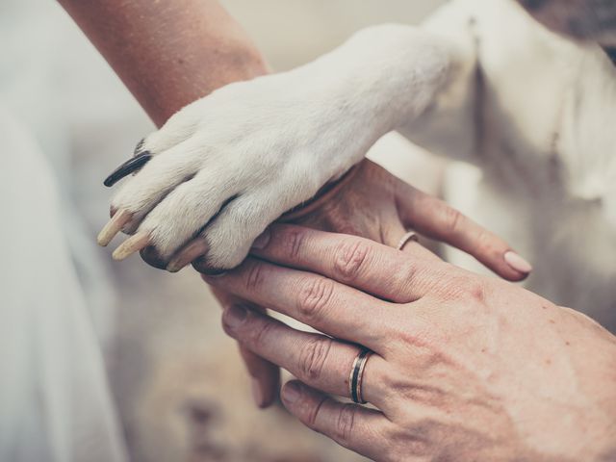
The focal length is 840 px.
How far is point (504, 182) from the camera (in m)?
0.436
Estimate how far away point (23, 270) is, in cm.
42.9
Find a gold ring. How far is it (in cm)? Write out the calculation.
Pixel: (358, 376)
Edge pixels: (354, 401), (363, 347)
Span in the image = √((363 − 354)² + (401 − 347)²) = 55 px
True span ≈ 2.2 cm
Depth = focal length × true span / span in the image = 840 × 2.2 / 55 = 33.6 cm
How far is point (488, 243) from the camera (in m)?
0.392
